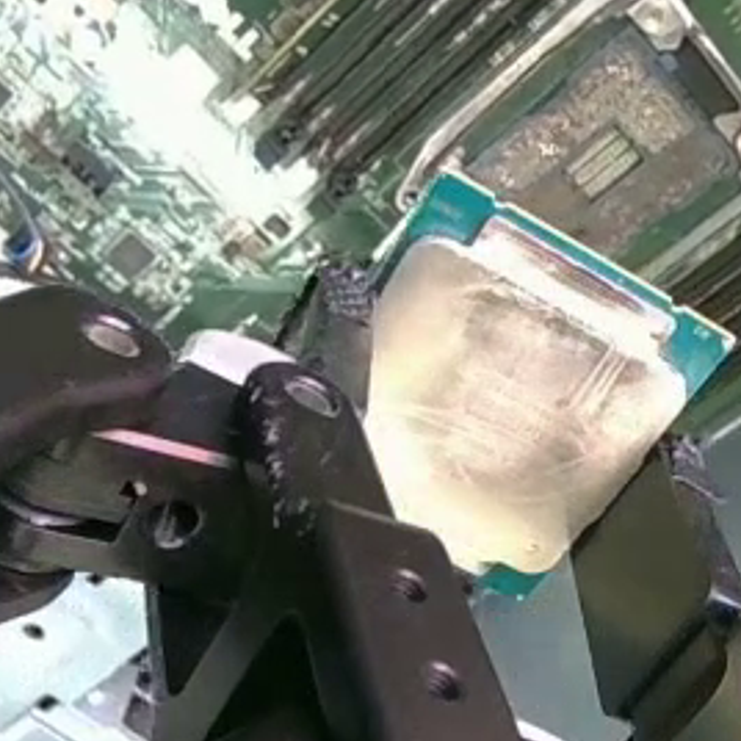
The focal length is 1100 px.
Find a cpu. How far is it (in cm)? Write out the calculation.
Location: (526, 374)
Edges: (379, 277), (629, 477)
Span in the image = sqrt((629 - 379)^2 + (477 - 277)^2) = 320 px
True span: about 4.4 cm
Distance from the camera = focal length * true span / span in the image = 1100 * 4.4 / 320 = 15.1 cm
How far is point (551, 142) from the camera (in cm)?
30.2
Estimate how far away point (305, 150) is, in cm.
30.0
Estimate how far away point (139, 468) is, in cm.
10.2
